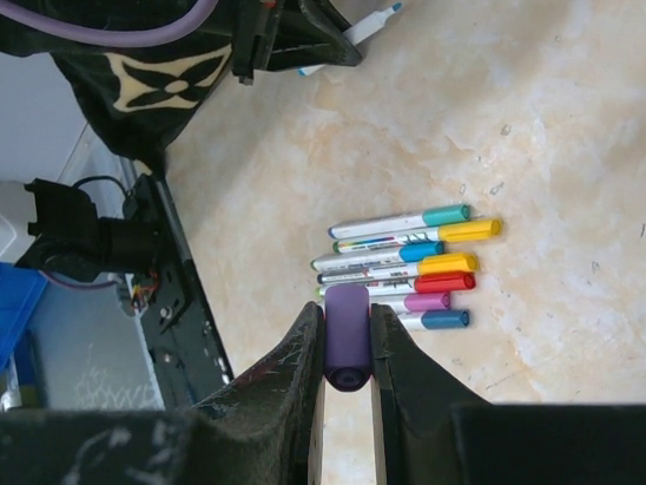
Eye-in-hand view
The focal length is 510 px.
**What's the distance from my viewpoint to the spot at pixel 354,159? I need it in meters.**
The depth is 0.413 meters.

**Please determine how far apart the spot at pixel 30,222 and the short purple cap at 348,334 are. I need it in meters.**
Best guess: 0.454 meters.

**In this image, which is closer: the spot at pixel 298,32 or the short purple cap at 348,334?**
The nearer one is the short purple cap at 348,334.

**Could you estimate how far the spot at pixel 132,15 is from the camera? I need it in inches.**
The spot at pixel 132,15 sits about 13.0 inches away.

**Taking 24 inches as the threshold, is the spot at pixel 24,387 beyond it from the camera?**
Yes

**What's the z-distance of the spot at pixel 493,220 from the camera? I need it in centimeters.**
Approximately 31.1 centimeters.

